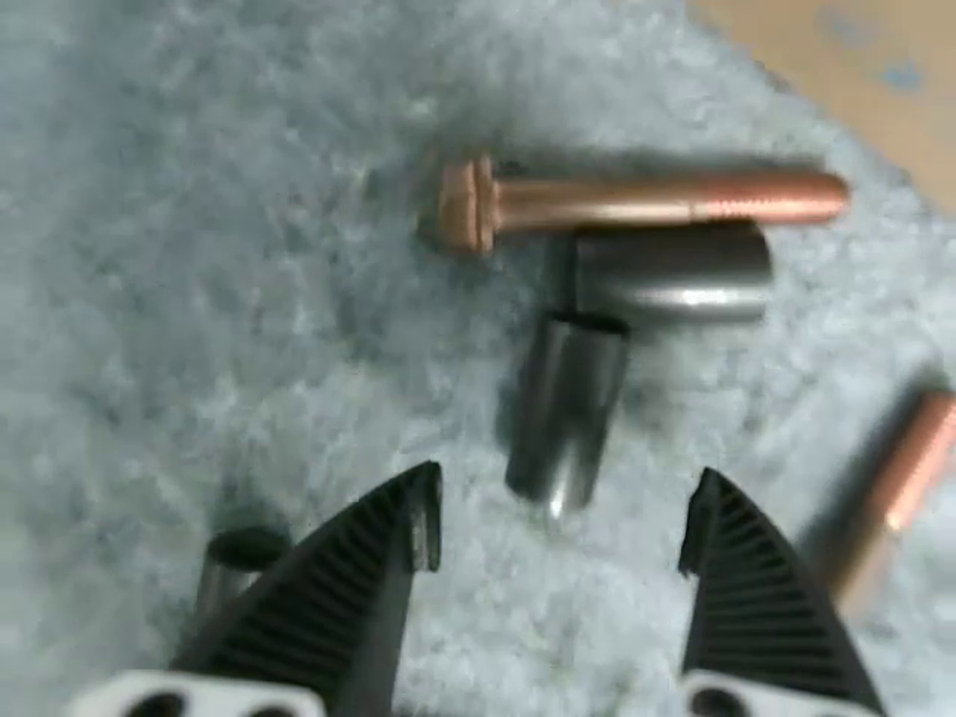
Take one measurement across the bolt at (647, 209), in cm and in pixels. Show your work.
Actual size ≈ 7.3 cm
Edges: (438, 202), (835, 217)
Apparent size = √((835 − 438)² + (217 − 202)²) = 397 px
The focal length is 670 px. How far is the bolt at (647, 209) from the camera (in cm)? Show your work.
Distance = focal length × actual size ÷ apparent size = 670 × 7.3 ÷ 397 = 12.3 cm
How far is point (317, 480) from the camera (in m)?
0.14
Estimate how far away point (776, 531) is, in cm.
10.4
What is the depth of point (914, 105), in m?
0.13
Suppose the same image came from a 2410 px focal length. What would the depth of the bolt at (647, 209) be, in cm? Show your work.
Distance = focal length × actual size ÷ apparent size = 2410 × 7.3 ÷ 397 = 44.3 cm
